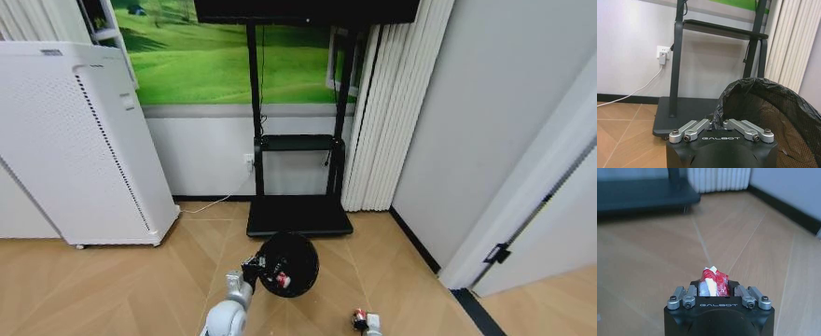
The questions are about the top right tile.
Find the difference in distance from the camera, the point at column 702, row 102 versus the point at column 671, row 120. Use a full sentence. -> Behind the point at column 671, row 120, at a greater camera distance, sits the point at column 702, row 102, by 286 mm.
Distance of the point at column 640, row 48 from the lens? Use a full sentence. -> The point at column 640, row 48 appears at a camera distance of 920 mm.
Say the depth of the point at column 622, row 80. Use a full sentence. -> Seen from the camera, the point at column 622, row 80 lies at a depth of 956 mm.
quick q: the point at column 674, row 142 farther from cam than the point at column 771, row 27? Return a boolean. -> false
